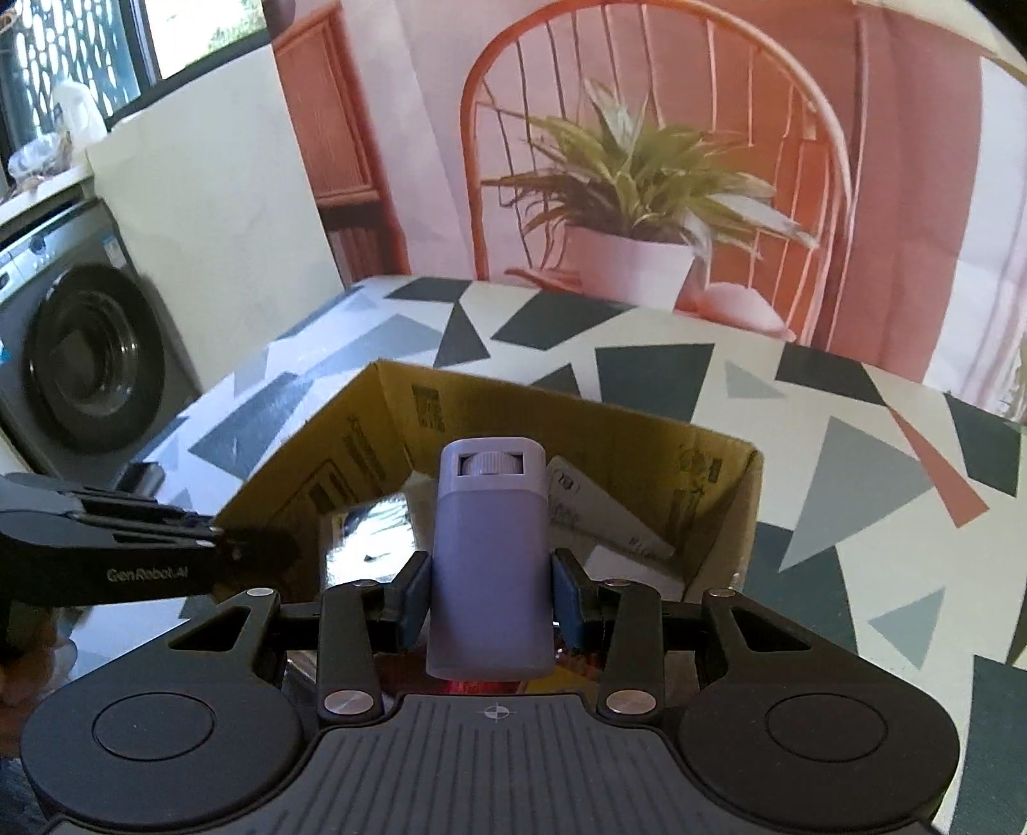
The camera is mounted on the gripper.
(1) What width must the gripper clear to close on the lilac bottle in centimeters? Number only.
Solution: 3.2
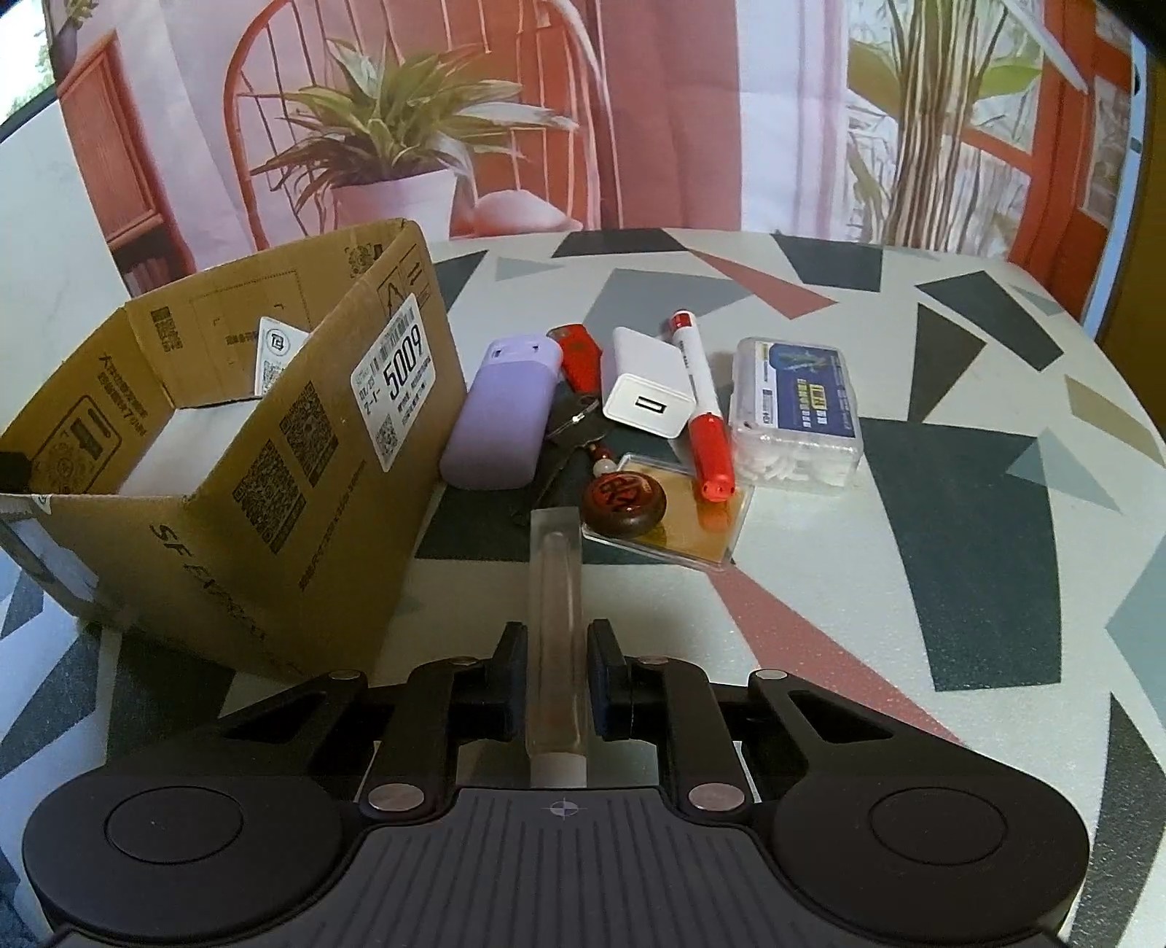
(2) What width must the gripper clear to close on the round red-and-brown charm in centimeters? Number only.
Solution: 3.1
